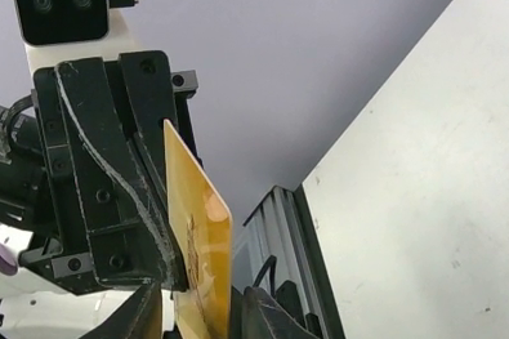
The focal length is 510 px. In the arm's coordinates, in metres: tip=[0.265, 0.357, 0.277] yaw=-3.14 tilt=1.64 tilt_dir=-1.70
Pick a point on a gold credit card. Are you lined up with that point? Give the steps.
Gold credit card: pixel (197, 210)
Going straight down, the gripper lands at: (201, 295)
Gap right in the picture: about 0.023 m
Gap up in the picture: about 0.005 m
Picture right, in the arm's axes = (cos(yaw), sin(yaw)) = (cos(-3.14), sin(-3.14)) = (-1.000, -0.002)
Picture up, in the arm's axes = (-sin(yaw), cos(yaw)) = (0.002, -1.000)
Move = gap right * picture right + gap up * picture up = 0.023 * (-1.000, -0.002) + 0.005 * (0.002, -1.000) = (-0.023, -0.005) m
Goal = tip + move = (0.265, 0.357) + (-0.023, -0.005) = (0.242, 0.352) m
Length of the move = sqrt((-0.023)^2 + (-0.005)^2) = 0.024 m
Lined up (within 0.02 m)? 0.024 >= 0.02, so no
